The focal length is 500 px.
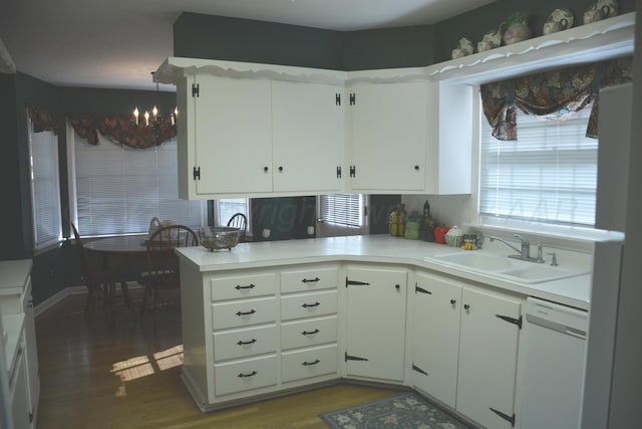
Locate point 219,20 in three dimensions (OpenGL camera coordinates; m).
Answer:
(-0.67, 1.28, -3.31)

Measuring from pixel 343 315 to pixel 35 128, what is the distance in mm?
3975

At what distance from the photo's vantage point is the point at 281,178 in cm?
344

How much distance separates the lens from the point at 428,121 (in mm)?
3420

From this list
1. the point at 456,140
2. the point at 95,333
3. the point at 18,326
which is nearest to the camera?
the point at 18,326

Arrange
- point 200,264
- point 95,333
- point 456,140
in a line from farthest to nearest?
point 95,333, point 456,140, point 200,264

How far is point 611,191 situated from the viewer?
36.1 inches

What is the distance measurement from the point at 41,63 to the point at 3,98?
0.55 m

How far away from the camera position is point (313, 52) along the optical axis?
3619 mm

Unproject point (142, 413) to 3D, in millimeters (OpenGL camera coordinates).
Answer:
(-1056, -1178, -2979)

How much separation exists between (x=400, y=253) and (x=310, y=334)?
768 mm

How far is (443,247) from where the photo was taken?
136 inches

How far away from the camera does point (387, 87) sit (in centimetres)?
348

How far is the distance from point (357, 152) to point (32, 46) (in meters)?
2.73

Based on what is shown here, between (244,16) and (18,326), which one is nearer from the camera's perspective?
(18,326)

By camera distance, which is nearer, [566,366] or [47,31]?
[566,366]

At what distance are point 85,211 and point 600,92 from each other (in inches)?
246

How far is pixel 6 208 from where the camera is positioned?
15.9 ft

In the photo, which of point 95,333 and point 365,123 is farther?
point 95,333

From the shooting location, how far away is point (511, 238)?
3.20 metres

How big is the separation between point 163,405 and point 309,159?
184cm

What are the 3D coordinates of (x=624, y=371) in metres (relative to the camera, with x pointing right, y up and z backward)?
(0.53, -0.28, -0.88)

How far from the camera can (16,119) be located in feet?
15.9
